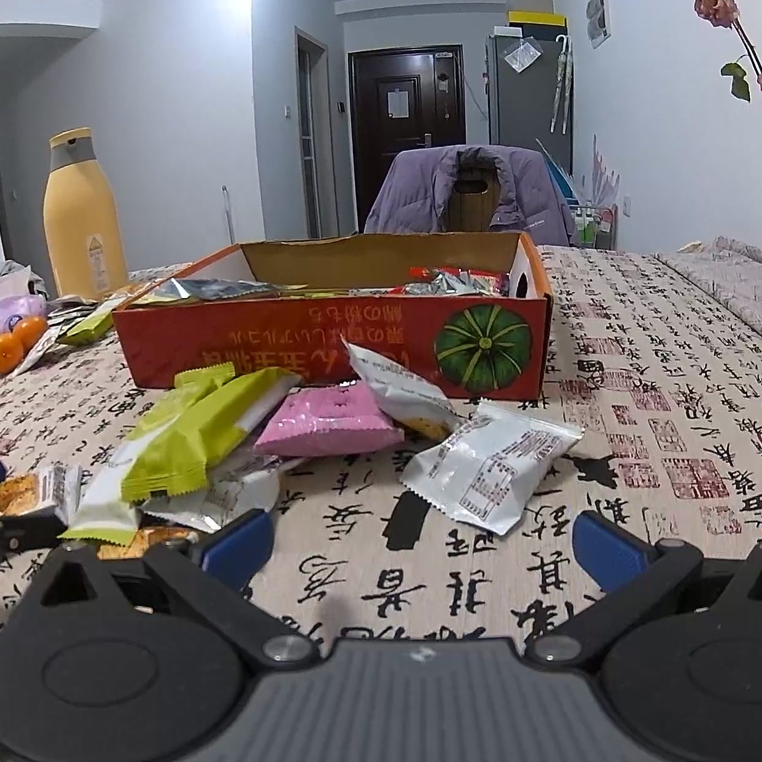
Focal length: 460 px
gripper opening for the white packet - 2.0 inches
distance from the purple jacket at pixel column 420, row 191 to the white packet at pixel column 495, row 460 - 46.1 inches
